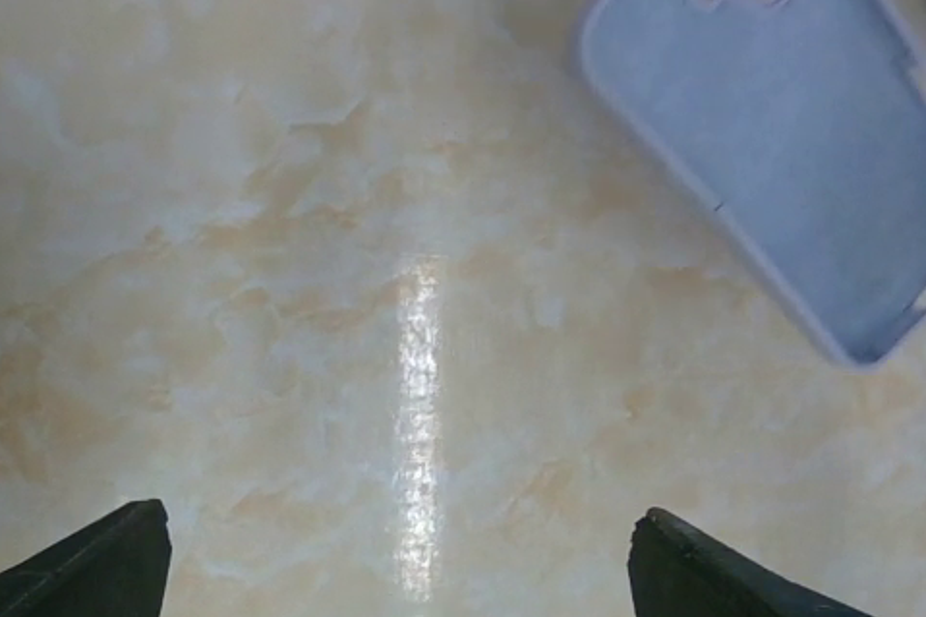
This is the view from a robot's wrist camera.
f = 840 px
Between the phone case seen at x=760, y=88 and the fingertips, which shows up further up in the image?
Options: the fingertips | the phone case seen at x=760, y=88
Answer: the phone case seen at x=760, y=88
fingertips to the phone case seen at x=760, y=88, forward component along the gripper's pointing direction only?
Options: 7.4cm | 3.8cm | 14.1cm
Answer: 14.1cm
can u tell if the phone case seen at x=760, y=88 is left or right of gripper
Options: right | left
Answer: right
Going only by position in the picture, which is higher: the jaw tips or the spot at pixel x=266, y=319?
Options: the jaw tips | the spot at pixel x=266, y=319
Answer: the spot at pixel x=266, y=319
